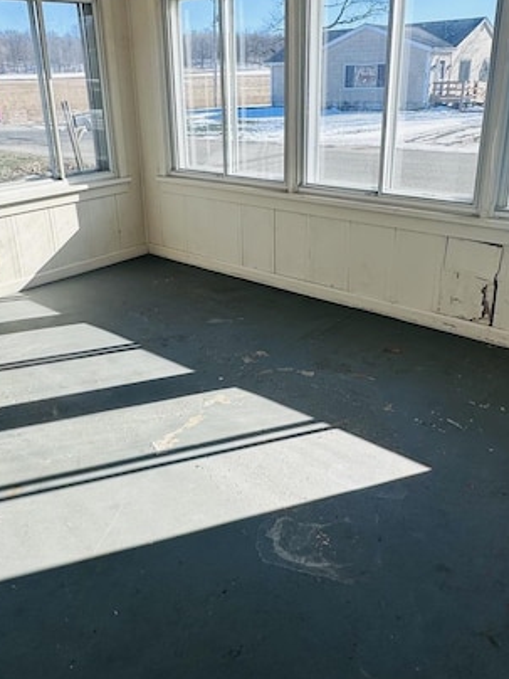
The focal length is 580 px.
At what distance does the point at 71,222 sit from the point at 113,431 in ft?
8.52

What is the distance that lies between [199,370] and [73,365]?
745 mm

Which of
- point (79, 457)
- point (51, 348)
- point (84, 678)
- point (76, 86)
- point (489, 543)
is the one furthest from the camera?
point (76, 86)

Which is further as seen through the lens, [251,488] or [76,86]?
[76,86]

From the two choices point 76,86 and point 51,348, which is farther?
point 76,86

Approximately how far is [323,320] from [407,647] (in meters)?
2.37

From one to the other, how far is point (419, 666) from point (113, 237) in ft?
13.9

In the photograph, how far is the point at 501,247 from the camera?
10.9ft

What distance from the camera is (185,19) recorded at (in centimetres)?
441

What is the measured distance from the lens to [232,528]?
85.2 inches

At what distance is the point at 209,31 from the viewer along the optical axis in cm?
428

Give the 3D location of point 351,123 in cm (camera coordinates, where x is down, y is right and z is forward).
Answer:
(-143, 63, 373)

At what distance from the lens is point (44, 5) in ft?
13.5

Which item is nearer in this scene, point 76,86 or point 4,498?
point 4,498

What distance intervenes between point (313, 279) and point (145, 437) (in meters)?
2.02

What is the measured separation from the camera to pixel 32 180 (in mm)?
4469

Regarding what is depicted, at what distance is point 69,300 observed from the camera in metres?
4.35

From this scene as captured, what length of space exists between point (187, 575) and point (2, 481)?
94cm

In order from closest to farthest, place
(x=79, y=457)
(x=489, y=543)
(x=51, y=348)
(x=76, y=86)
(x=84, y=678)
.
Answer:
1. (x=84, y=678)
2. (x=489, y=543)
3. (x=79, y=457)
4. (x=51, y=348)
5. (x=76, y=86)

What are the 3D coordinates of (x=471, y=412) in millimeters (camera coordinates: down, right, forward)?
(330, 1021, 2844)

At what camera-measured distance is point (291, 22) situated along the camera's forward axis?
371cm

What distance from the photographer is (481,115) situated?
3195 mm

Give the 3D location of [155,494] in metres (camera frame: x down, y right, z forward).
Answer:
(0.60, -0.40, 2.33)
